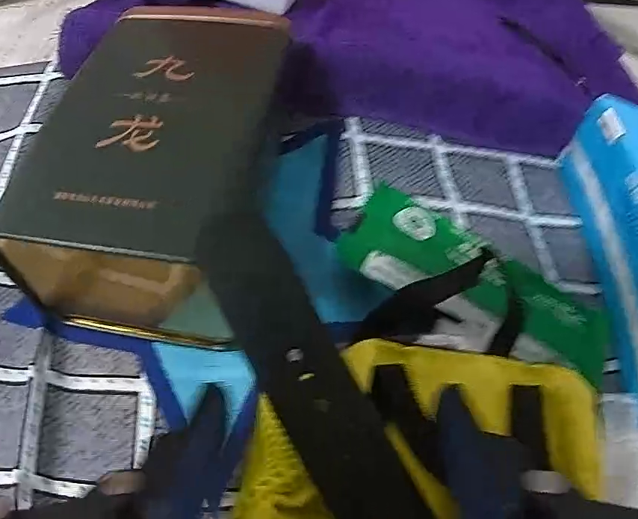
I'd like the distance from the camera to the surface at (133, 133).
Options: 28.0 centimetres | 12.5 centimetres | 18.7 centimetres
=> 12.5 centimetres
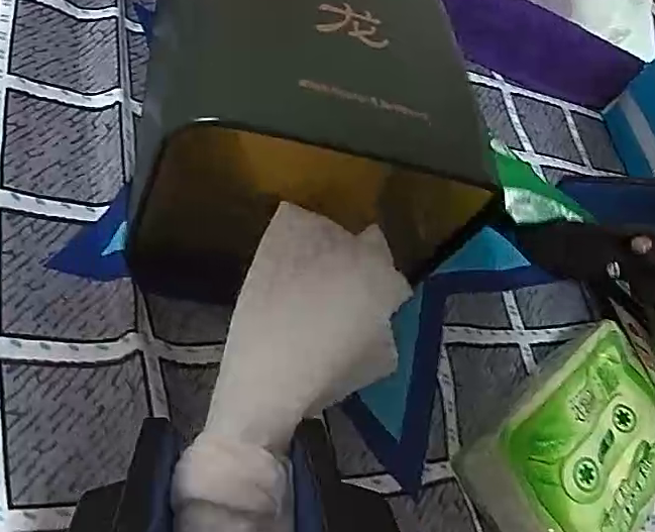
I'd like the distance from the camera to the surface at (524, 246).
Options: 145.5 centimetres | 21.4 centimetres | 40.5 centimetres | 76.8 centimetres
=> 21.4 centimetres
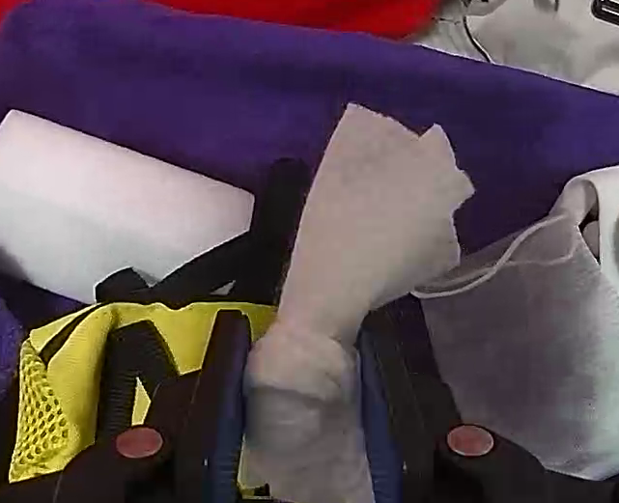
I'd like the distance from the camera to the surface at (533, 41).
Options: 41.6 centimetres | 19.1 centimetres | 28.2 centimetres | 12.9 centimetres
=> 28.2 centimetres
